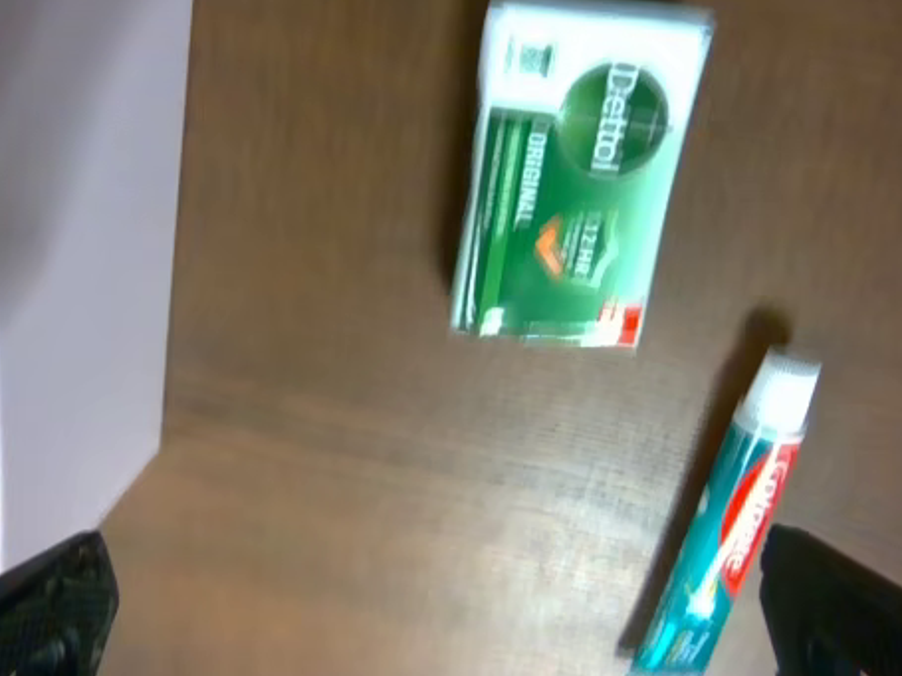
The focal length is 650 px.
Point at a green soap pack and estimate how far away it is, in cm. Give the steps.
Location: (593, 60)
Endpoints: (475, 159), (672, 182)
Span in pixels = √((672 − 475)² + (182 − 159)²) = 198 px
Actual span ≈ 5.3 cm
Depth = focal length × actual span / span in pixels = 650 × 5.3 / 198 = 17.4 cm
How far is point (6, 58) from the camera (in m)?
0.109
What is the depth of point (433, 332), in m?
0.216
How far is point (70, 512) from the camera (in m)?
0.165
